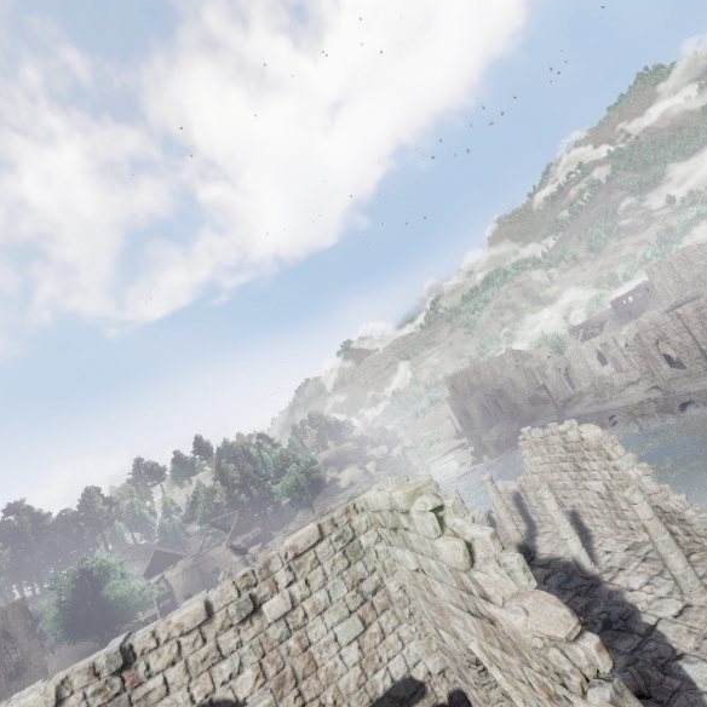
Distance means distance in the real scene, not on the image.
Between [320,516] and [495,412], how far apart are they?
166 ft

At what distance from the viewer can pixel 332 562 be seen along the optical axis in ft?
28.8

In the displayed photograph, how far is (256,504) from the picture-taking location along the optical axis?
255 feet

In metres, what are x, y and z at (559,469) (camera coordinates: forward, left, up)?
(16.68, -9.13, -5.14)

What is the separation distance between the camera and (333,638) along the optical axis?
826 centimetres

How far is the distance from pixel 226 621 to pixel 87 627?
38802 millimetres

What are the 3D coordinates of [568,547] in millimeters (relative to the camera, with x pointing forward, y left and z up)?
(13874, -7939, -7195)

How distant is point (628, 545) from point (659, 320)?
111 ft

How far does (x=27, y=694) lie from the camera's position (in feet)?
22.9

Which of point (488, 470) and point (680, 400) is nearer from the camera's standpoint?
point (680, 400)

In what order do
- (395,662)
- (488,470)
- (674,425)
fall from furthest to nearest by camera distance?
(488,470) → (674,425) → (395,662)

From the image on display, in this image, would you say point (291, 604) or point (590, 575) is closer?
point (291, 604)

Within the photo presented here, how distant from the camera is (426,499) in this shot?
663 centimetres

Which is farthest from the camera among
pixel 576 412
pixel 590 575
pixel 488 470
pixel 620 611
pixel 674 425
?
pixel 488 470

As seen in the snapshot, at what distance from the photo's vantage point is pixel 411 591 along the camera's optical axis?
848 centimetres

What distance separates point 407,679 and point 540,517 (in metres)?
13.4

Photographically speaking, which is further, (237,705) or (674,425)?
(674,425)

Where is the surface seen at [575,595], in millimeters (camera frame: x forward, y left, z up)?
(13065, -7747, -8434)

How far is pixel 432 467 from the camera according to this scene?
233 feet

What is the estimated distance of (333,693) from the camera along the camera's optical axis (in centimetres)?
791

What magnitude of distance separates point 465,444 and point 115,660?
68.1 m

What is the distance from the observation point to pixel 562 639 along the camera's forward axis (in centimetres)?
456

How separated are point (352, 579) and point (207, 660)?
318cm
